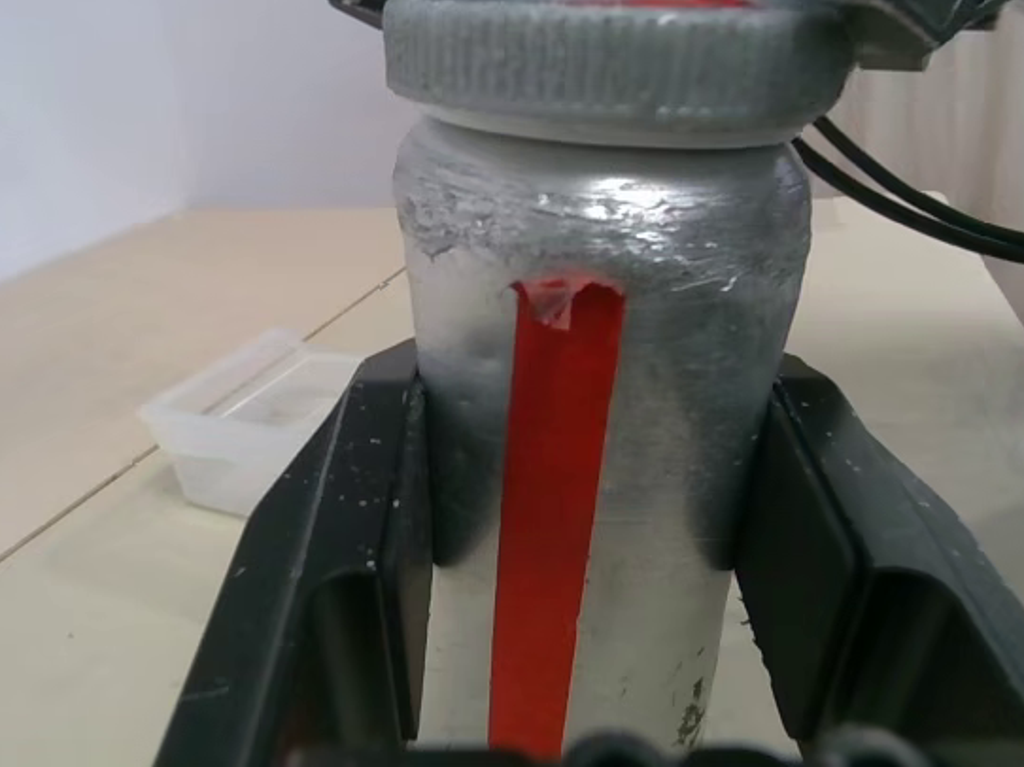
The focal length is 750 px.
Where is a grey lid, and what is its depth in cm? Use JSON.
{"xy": [716, 59], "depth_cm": 5.7}
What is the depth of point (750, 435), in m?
0.075
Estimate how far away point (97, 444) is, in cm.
35.4
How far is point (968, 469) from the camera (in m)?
0.264
